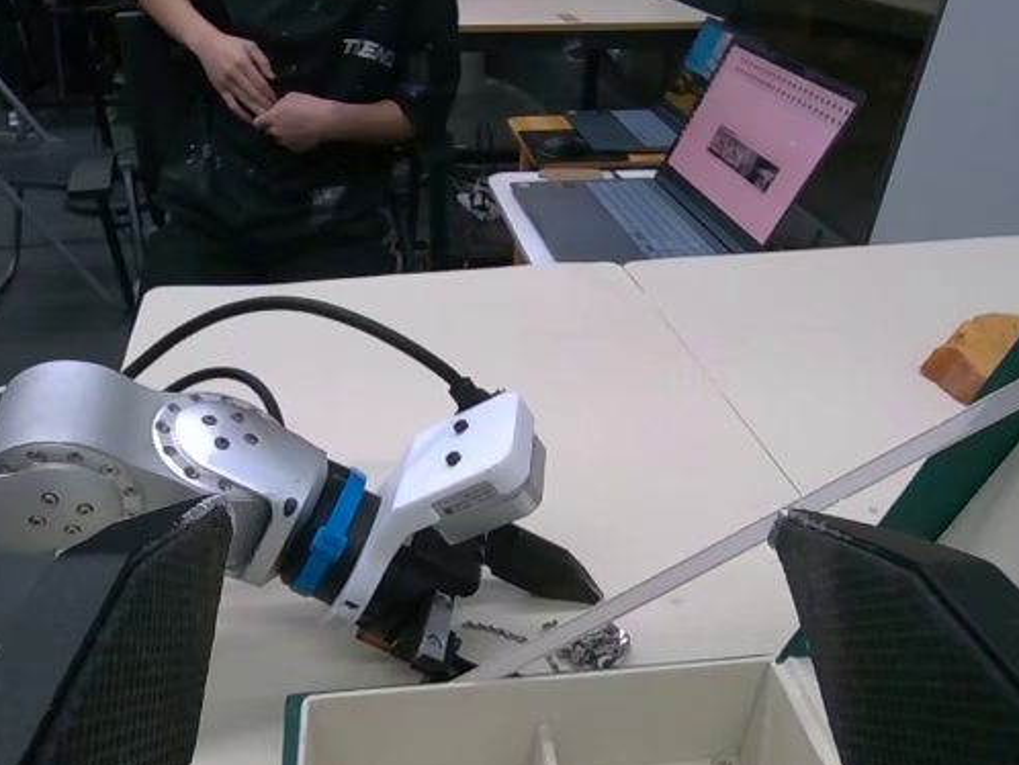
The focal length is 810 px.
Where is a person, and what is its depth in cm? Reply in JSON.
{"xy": [301, 78], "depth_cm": 119.8}
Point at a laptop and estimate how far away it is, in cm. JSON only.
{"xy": [754, 148], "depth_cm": 103.5}
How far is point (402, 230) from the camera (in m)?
1.430
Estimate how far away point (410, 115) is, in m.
1.287
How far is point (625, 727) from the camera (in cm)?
28.5
